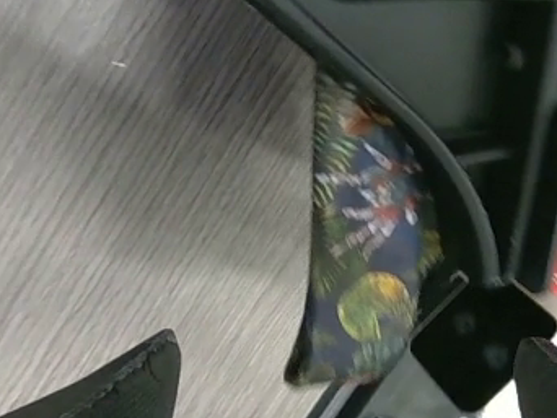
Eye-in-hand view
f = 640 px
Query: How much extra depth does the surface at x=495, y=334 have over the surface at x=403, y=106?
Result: 5.2 centimeters
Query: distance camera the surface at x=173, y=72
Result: 20.1 centimeters
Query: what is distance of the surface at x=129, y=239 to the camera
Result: 21.8 centimeters
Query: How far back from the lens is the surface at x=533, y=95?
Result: 14.2 centimeters
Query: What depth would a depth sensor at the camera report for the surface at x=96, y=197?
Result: 20.5 centimeters
